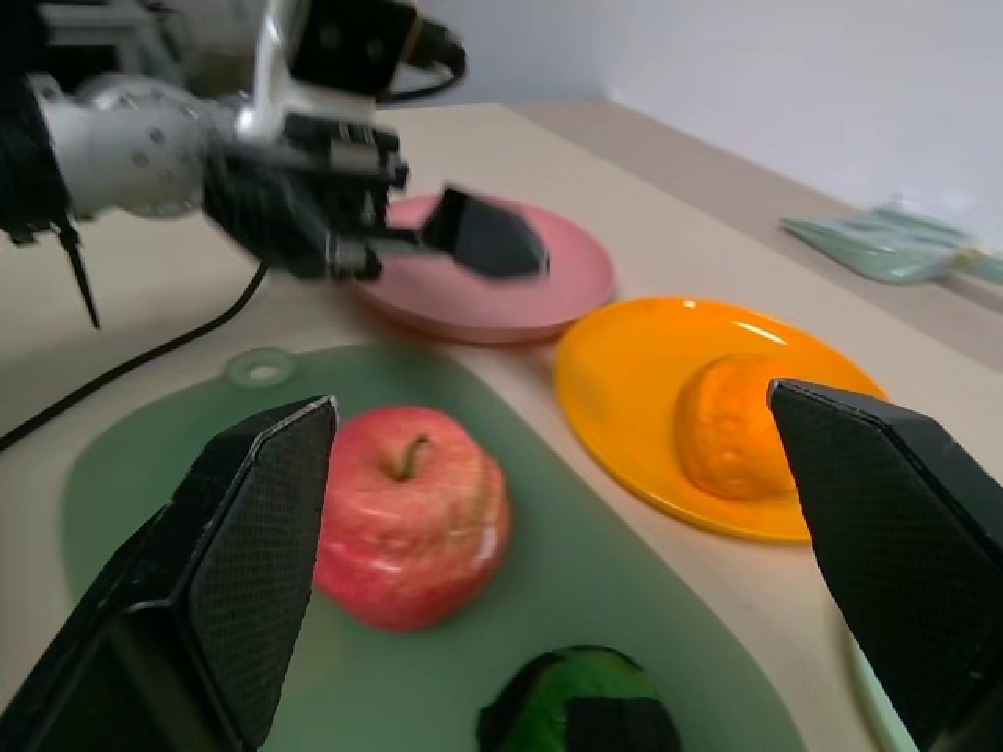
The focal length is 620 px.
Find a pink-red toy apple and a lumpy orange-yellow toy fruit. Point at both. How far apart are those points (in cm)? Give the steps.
Pink-red toy apple: pixel (416, 525), depth ≈ 20.2 cm
Lumpy orange-yellow toy fruit: pixel (729, 447), depth ≈ 28.7 cm
Difference across the image ≈ 13.6 cm
Depth difference = 28.7 - 20.2 = 8.5 cm
Distance = √(difference across the image² + depth difference²) = √(13.6² + 8.5²) = 16.0 cm
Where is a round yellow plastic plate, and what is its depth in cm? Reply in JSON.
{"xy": [629, 356], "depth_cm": 38.5}
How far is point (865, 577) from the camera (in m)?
0.076
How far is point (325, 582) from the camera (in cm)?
20.7
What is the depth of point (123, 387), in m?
0.321
